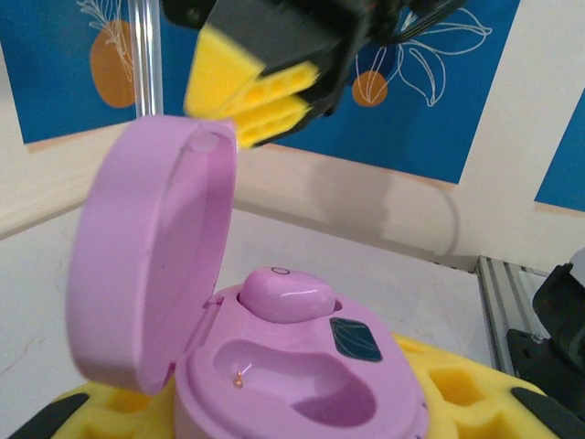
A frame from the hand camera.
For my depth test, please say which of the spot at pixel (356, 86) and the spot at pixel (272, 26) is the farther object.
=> spot at pixel (356, 86)
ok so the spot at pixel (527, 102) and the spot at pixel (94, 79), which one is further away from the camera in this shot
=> spot at pixel (94, 79)
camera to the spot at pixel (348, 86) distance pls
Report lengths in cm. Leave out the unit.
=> 64.3
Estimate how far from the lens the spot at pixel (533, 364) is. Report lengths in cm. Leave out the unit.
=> 42.1
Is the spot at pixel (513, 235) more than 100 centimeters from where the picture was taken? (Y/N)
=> N.
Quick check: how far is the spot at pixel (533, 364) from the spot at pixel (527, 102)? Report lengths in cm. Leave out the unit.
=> 38.9
